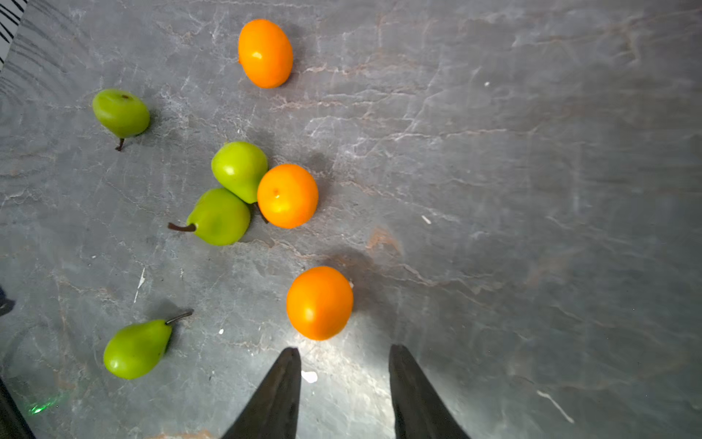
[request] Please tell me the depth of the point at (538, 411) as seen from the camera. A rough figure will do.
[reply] 4 in.
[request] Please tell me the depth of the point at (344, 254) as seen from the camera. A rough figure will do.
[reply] 6 in.
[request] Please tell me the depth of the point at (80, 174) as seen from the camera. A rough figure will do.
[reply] 9 in.
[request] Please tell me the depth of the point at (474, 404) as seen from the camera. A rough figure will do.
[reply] 4 in.
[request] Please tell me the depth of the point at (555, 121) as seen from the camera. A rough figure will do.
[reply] 5 in.
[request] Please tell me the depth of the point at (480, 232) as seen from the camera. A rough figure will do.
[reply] 5 in.
